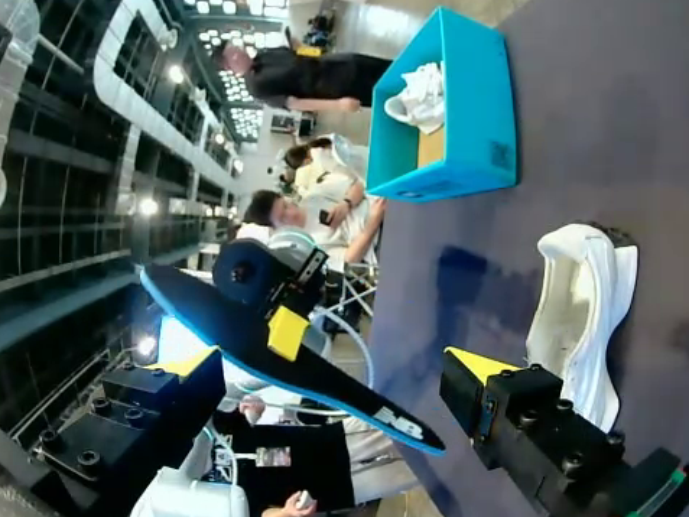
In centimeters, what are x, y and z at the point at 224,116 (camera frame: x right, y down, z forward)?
(-323.4, -382.7, 712.7)

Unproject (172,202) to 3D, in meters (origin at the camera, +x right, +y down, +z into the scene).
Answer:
(-4.476, -1.409, 6.936)

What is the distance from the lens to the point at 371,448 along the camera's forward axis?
104.1 centimetres

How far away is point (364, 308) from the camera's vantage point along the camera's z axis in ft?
9.93

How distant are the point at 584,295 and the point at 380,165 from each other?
0.57 meters

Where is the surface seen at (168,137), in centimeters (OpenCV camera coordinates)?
(-417.3, -282.1, 592.5)

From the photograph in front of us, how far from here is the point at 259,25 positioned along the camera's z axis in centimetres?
560.3

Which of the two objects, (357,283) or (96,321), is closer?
(357,283)

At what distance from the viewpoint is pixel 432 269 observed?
2.179 ft

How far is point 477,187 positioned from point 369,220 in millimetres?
1105

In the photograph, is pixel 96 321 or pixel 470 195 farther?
pixel 96 321

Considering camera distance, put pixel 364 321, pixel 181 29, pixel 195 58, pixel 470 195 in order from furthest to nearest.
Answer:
pixel 195 58 > pixel 181 29 > pixel 364 321 > pixel 470 195

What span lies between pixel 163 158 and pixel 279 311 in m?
7.95

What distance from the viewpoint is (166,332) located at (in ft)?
5.70

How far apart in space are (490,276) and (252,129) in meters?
8.16

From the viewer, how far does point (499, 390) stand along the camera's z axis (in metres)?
0.07

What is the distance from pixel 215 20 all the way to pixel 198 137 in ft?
10.65

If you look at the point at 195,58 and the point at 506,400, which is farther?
the point at 195,58

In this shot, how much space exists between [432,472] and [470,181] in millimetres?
587

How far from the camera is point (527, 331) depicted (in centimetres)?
37.0

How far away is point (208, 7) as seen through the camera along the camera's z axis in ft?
15.64

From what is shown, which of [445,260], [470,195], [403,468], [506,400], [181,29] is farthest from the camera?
[181,29]

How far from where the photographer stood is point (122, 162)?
4.69 m
